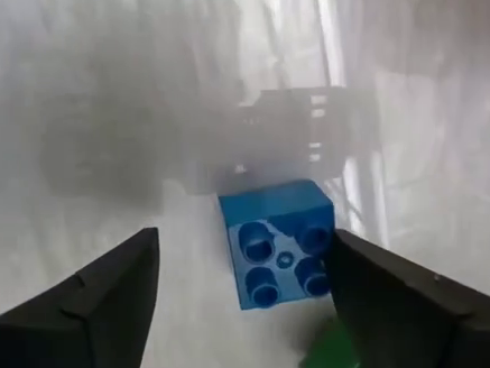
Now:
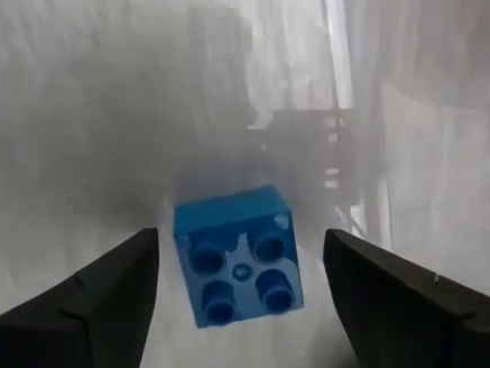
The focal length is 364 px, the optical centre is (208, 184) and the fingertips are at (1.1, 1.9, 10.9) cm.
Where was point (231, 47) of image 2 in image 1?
[219, 23]
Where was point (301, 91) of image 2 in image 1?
[291, 68]
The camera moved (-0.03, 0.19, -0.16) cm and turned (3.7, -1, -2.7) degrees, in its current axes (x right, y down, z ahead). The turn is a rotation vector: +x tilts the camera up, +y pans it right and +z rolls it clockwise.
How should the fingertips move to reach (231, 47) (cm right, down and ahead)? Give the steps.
Match in image 1: (219, 23)
Lens distortion: small
Corrected for the turn = (219, 23) rotated by (-3.7, 1, 2.7) degrees = (232, 51)
Disparity in y = 51 - 47 = 4 px, too small to triangulate
Depth ≈ 10.2 cm
Right of the camera = (x - centre x) * depth / focal length = (231 - 208) * 10.2 / 364 = 0.6 cm
Down from the camera = (y - centre y) * depth / focal length = (47 - 184) * 10.2 / 364 = -3.8 cm
Offset = (right, down, depth) - fingertips = (0.6, -3.8, 10.2) - (1.1, 1.9, 10.9) = (-0.5, -5.7, -0.7) cm
Would closing now pinch that exact spot? no
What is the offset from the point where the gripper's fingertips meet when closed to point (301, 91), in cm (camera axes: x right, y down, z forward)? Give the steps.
Match in image 1: (291, 68)
Lens distortion: small
Corrected for the turn = (291, 68) rotated by (-3.7, 1, 2.7) degrees = (301, 97)
Disparity in y = 97 - 91 = 6 px, too small to triangulate
Depth ≈ 10.7 cm
Right of the camera = (x - centre x) * depth / focal length = (301 - 208) * 10.7 / 364 = 2.7 cm
Down from the camera = (y - centre y) * depth / focal length = (91 - 184) * 10.7 / 364 = -2.7 cm
Offset = (right, down, depth) - fingertips = (2.7, -2.7, 10.7) - (1.1, 1.9, 10.9) = (1.6, -4.6, -0.2) cm
Would closing now pinch that exact spot? no
